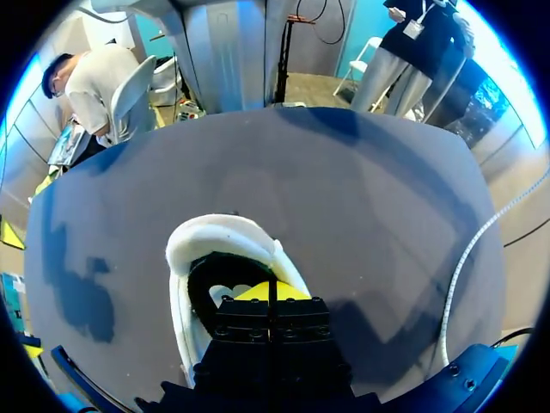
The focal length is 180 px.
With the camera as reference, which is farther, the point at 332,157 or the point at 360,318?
the point at 332,157

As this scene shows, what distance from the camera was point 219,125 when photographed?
25.5 centimetres

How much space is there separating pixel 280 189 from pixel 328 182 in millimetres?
63

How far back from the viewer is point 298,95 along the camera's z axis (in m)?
1.476

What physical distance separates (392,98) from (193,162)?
129.3 cm

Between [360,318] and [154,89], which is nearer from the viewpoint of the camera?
[360,318]

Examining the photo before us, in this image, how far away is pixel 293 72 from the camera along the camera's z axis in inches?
65.37

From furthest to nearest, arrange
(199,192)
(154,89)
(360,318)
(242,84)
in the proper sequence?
(154,89), (242,84), (199,192), (360,318)

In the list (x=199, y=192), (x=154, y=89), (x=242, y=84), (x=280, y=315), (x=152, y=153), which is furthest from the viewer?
(x=154, y=89)

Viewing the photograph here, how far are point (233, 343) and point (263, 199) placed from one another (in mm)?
164

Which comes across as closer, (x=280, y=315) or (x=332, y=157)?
(x=280, y=315)

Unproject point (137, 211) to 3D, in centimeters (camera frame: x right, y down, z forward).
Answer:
(-18.3, 0.1, 19.6)

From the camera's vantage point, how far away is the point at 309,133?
253 mm

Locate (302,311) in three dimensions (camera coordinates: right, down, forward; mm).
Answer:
(14, 48, 78)

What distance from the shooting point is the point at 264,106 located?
0.643 meters

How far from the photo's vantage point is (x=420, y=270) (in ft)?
0.587

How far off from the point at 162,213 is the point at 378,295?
277 millimetres

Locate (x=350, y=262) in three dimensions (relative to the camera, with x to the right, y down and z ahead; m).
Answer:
(0.085, 0.058, 0.184)

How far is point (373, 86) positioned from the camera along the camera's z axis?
0.808 meters

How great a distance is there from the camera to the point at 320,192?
215 mm

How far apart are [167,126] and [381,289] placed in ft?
1.336

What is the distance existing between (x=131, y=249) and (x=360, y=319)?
28.7 centimetres

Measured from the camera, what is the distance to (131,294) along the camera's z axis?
15.4cm
